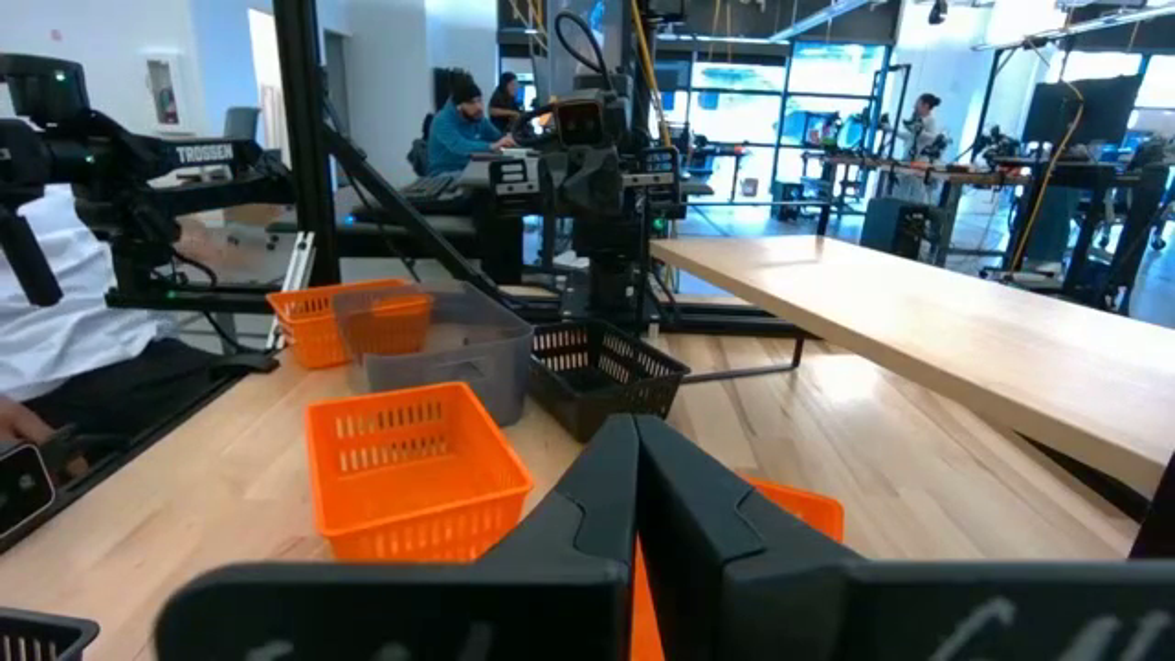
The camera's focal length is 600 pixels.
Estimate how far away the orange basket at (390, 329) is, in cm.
57.9
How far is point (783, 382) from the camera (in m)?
0.616
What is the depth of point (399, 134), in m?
4.210
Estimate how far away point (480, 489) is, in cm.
40.7
